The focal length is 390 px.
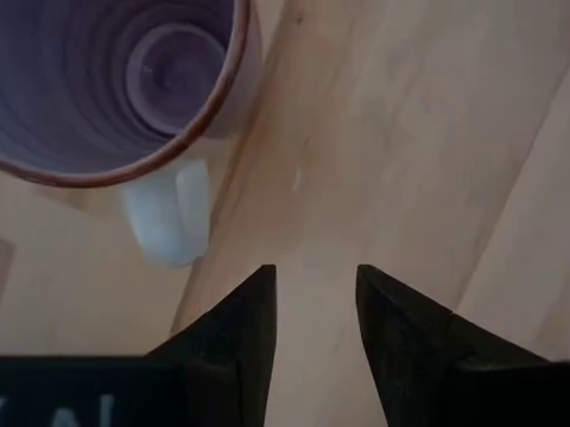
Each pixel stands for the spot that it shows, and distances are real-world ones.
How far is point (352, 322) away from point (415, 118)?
110 millimetres

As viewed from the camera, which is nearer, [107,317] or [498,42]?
[498,42]

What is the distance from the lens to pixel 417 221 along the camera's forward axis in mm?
197

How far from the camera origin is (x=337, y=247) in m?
0.200

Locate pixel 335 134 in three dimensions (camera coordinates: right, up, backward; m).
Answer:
(0.025, 0.039, -0.191)

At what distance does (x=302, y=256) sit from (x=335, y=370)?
0.067 m

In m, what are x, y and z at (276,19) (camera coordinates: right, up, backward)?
(-0.004, 0.093, -0.184)

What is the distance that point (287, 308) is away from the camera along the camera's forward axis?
20.4 centimetres

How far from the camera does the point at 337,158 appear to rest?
193 millimetres

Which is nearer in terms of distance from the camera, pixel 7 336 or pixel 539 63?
pixel 539 63

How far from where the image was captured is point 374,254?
200 millimetres

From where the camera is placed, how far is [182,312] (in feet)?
0.673

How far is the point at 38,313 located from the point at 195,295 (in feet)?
0.283

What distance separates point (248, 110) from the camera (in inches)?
7.49

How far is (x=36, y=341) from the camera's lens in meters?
0.208

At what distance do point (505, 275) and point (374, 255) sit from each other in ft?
0.232
